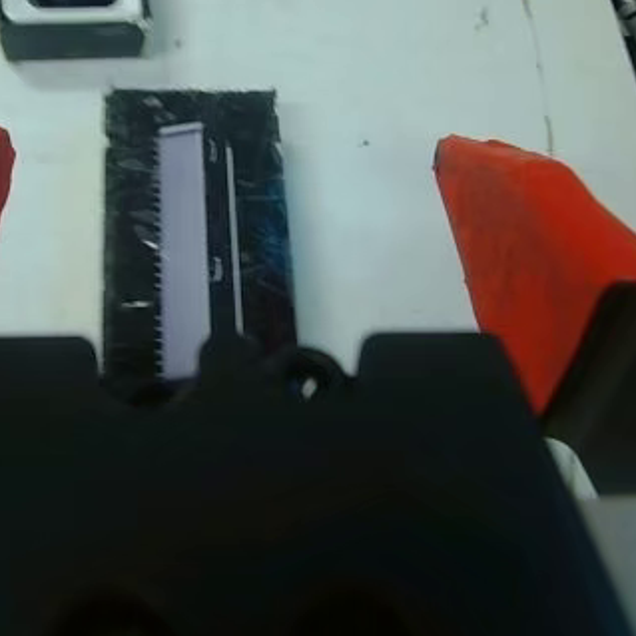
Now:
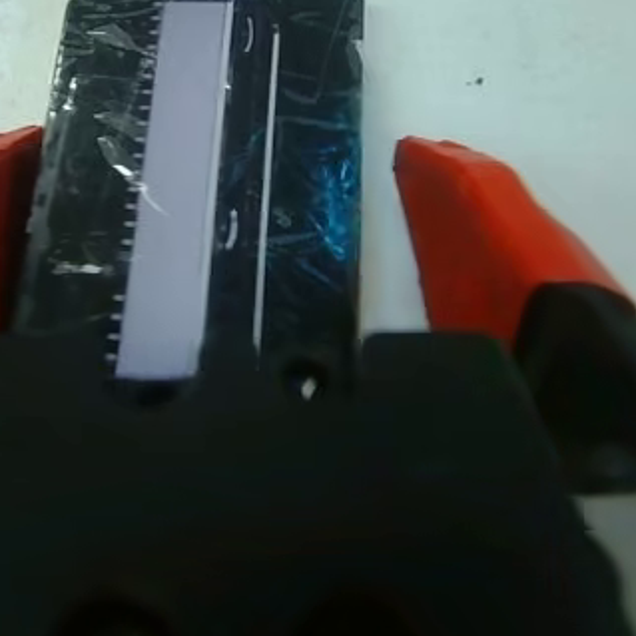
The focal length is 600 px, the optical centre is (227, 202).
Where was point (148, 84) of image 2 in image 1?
[157, 190]
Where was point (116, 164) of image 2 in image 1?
[145, 241]
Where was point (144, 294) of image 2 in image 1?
[173, 314]
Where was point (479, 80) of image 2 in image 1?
[365, 142]
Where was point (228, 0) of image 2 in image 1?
[198, 131]
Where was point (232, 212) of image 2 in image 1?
[216, 258]
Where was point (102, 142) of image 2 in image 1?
[136, 229]
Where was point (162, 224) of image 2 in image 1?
[177, 271]
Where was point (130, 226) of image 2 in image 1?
[158, 275]
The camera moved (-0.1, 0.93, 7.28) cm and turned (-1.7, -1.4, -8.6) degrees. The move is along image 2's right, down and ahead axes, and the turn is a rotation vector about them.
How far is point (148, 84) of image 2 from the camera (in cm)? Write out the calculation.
Match in image 1: (157, 190)
Lens distortion: small
Corrected for the turn = (157, 190) rotated by (1.7, 1.4, 8.6) degrees = (176, 163)
Parallax in y = 163 − 84 = 79 px
Pixels from centre = 163 − 202 = -39 px
Depth = (focal length × move down − pixels from centre × move ahead) / parallax = (600 × 0.93 − (-39) × 7.28) / 79 = (558 − (-283.92)) / 79 = 841.92 / 79 = 10.7 cm
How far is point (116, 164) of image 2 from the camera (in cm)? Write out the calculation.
Match in image 1: (145, 241)
Lens distortion: small
Corrected for the turn = (145, 241) rotated by (1.7, 1.4, 8.6) degrees = (156, 212)
Parallax in y = 212 − 164 = 48 px
Pixels from centre = 212 − 202 = 10 px
Depth = (focal length × move down − pixels from centre × move ahead) / parallax = (600 × 0.93 − 10 × 7.28) / 48 = (558 − 72.8) / 48 = 485.2 / 48 = 10.1 cm
